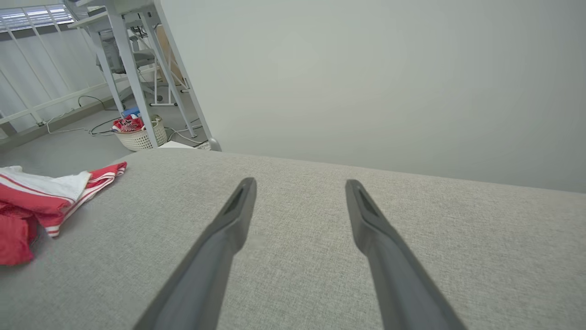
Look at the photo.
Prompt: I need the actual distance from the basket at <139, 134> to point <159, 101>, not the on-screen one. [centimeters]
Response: about 130.7 centimeters

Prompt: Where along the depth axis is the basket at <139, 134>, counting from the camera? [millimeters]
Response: about 1323 millimeters

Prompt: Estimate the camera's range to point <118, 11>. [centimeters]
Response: about 86.3 centimeters

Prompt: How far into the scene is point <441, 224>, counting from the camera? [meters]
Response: about 0.234 meters

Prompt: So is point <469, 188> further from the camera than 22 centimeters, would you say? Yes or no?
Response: yes

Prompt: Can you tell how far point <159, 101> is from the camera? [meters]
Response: about 2.410 meters

